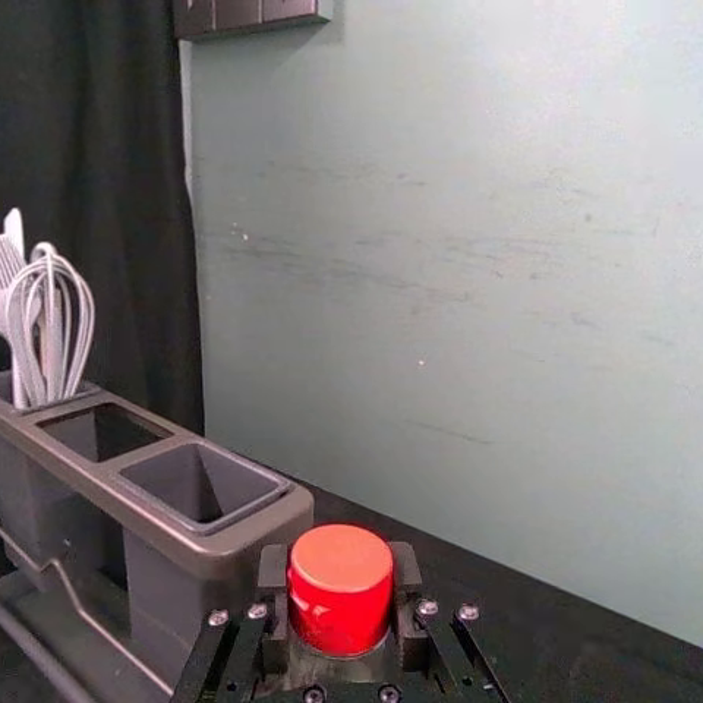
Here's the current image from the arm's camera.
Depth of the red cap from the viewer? 13.2 cm
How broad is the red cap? 2.5 cm
